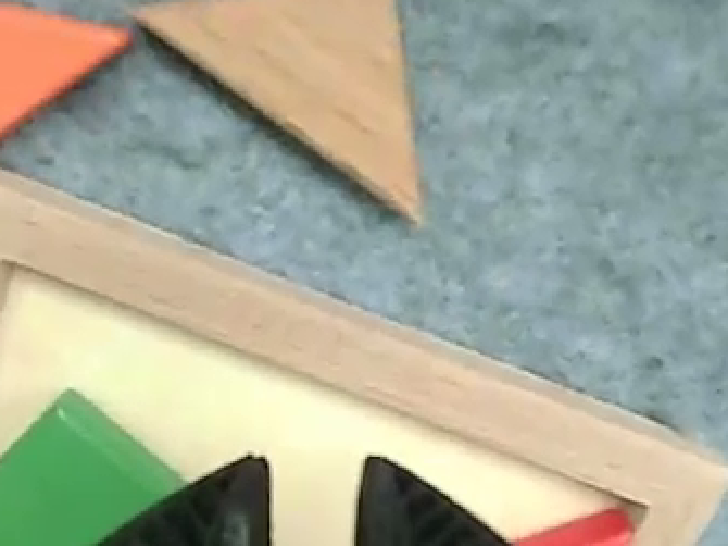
* **the spot at (272, 344) distance from lens:** 0.142 m
* **the wooden tray at (333, 342) depth (from camera):** 0.143 m
* **measured distance the wooden tray at (333, 342) to the spot at (396, 379):** 0.011 m
* **distance camera to the green square at (53, 501):** 0.145 m
